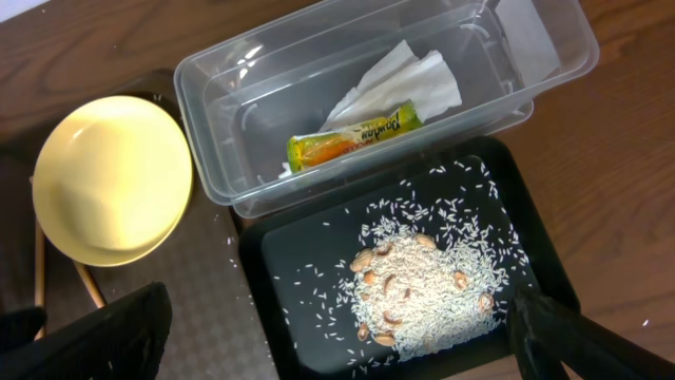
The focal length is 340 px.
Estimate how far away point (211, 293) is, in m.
0.36
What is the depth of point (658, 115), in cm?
33.8
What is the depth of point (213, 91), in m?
0.33
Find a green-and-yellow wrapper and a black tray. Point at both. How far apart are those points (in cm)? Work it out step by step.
Green-and-yellow wrapper: pixel (314, 148), depth ≈ 32.9 cm
Black tray: pixel (289, 242), depth ≈ 35.6 cm
Difference across the image ≈ 9.8 cm
Depth difference = 35.6 − 32.9 = 2.7 cm
Total distance = √(difference across the image² + depth difference²) = √(9.8² + 2.7²) = 10.2 cm
